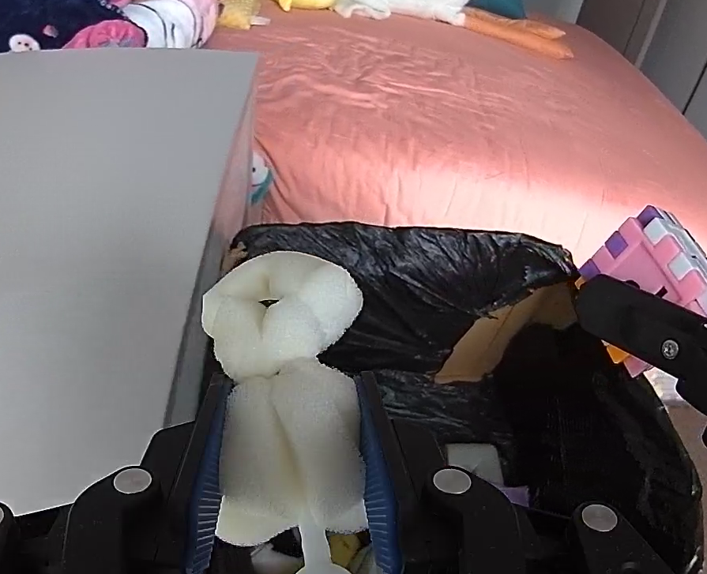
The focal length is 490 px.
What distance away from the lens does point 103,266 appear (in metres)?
0.228

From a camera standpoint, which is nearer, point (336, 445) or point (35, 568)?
point (35, 568)

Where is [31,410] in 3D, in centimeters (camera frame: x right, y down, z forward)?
(-13.6, 5.4, 17.0)

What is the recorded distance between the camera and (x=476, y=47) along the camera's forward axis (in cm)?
135.5

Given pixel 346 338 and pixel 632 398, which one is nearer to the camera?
pixel 632 398

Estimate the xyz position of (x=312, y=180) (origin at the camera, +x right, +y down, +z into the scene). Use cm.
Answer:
(-7.2, -19.2, 86.3)

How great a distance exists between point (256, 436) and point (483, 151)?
0.937 m

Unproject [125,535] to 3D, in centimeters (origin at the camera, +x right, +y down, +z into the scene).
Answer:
(-3.4, 3.8, 6.2)

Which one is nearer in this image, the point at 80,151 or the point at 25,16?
the point at 80,151

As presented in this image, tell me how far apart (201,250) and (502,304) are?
32.7 centimetres

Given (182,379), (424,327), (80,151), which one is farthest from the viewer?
(424,327)

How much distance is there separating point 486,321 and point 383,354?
11.3cm

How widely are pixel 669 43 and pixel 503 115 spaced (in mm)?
1990

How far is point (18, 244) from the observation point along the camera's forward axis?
22.4 centimetres

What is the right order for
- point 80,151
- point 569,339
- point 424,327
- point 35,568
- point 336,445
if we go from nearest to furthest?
1. point 35,568
2. point 336,445
3. point 80,151
4. point 569,339
5. point 424,327

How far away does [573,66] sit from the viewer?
57.14 inches

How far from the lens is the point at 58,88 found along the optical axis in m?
0.335

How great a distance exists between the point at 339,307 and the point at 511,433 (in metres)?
0.467

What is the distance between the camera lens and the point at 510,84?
1208 mm

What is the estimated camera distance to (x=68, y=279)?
0.218 m

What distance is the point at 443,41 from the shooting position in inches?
52.68

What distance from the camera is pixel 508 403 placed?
53.9 cm

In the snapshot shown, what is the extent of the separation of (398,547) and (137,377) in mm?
160
